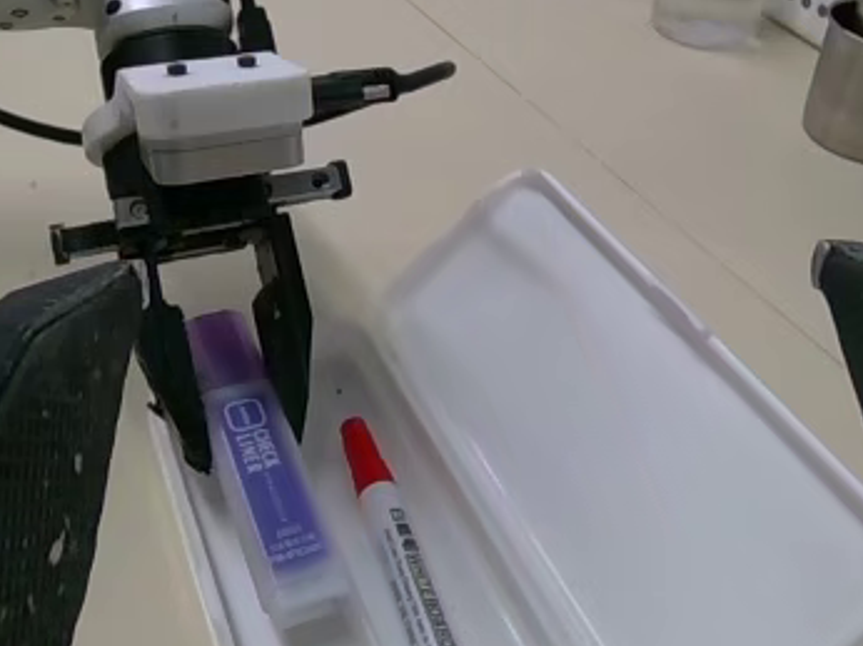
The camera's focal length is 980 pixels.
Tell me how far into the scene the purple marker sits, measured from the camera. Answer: approximately 27.0 cm
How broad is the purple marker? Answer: approximately 2.5 cm
